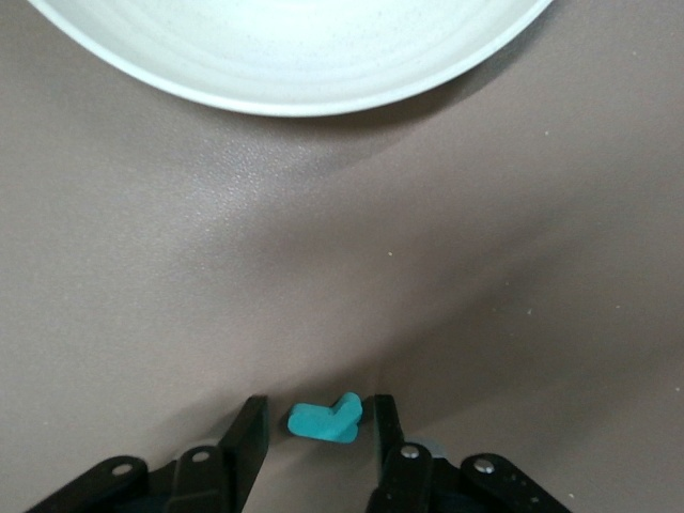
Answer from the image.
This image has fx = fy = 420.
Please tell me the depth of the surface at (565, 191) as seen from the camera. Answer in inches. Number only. 6.1
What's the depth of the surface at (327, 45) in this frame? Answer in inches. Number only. 5.5
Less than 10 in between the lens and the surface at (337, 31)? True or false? true
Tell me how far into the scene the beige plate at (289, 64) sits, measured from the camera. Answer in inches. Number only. 5.4
